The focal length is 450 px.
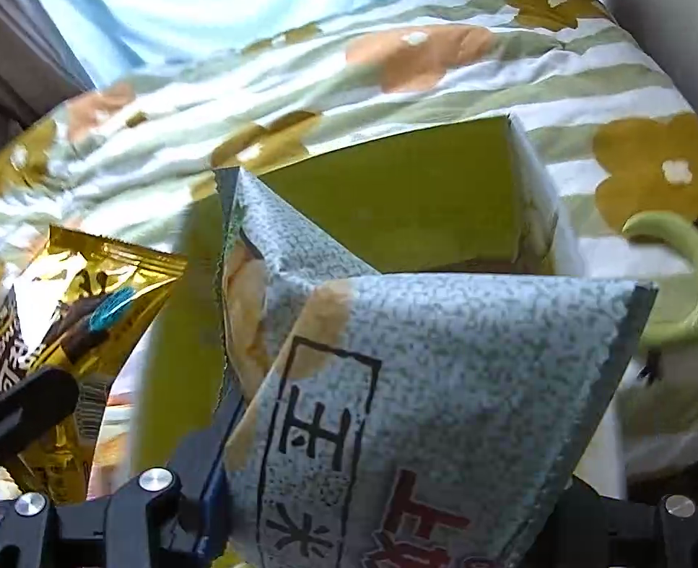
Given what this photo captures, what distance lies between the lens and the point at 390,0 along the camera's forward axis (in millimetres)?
1046

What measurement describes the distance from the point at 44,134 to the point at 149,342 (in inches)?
49.95

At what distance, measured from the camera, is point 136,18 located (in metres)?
1.238

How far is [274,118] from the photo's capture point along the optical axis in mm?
848

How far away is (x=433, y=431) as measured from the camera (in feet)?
0.204

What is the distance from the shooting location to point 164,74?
1.181 metres

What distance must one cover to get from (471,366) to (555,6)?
1.093 metres

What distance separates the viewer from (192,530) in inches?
2.64

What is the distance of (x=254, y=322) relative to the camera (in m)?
0.092

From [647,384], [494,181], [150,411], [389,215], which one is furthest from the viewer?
[647,384]

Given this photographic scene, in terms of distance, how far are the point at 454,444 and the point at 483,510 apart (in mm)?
12

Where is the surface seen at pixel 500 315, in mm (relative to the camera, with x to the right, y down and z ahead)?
(21, 4, 59)

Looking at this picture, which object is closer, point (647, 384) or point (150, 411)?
point (150, 411)

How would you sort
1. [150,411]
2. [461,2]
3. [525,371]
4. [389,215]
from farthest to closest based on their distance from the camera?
[461,2] → [389,215] → [150,411] → [525,371]

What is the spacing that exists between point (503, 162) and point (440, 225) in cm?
7.1

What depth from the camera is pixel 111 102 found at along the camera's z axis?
114.5cm

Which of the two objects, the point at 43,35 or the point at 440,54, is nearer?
the point at 440,54

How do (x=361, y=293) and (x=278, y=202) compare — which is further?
(x=278, y=202)

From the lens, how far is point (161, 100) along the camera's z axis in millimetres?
1045

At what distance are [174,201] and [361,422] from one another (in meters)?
0.894

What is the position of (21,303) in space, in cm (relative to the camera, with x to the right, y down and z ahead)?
(-12.1, 0.7, 13.1)

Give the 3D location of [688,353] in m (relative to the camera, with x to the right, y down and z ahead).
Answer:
(0.401, 0.083, 0.407)

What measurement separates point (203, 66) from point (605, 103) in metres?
1.019
